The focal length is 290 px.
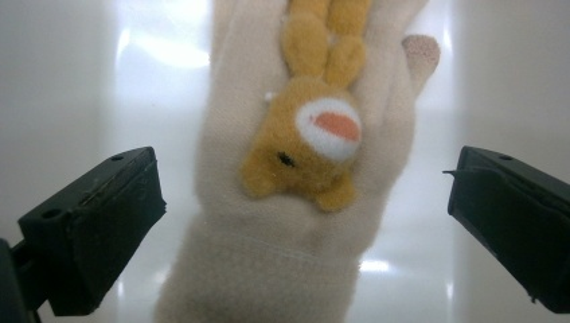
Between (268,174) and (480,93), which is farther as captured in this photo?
(480,93)

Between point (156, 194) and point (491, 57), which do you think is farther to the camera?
point (491, 57)

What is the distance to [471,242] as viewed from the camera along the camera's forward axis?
16.0cm

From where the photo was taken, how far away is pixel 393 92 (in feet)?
0.459

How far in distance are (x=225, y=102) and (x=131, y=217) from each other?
6.5 centimetres

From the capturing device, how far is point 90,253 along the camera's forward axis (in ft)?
0.190

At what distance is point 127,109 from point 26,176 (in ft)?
0.160

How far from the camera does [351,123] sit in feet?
0.380

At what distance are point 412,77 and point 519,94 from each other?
69mm

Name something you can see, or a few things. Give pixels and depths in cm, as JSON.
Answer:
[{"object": "small orange-brown plush animal", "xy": [312, 135], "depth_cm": 10.8}, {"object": "cream glove", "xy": [296, 222], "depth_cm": 11.5}]

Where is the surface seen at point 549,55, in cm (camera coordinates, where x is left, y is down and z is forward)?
(-15.6, -6.2, 17.1)

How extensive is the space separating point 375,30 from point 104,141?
143mm

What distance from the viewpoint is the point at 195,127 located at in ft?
0.478

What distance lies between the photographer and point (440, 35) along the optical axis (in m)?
0.164

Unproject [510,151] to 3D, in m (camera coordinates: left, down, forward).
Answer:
(-0.129, -0.006, 0.166)

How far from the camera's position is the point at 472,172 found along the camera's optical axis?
7.7 centimetres

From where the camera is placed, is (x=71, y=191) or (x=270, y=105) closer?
(x=71, y=191)

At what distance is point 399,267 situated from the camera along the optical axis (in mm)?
156
